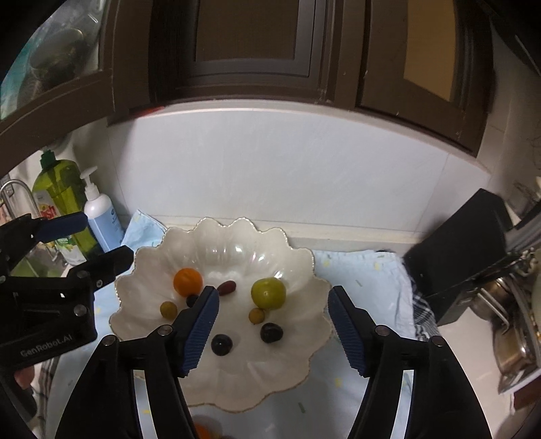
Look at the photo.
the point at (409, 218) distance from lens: 34.7 centimeters
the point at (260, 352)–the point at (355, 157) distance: 30.0 centimeters
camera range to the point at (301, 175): 30.2 centimeters
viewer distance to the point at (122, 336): 17.3 centimeters
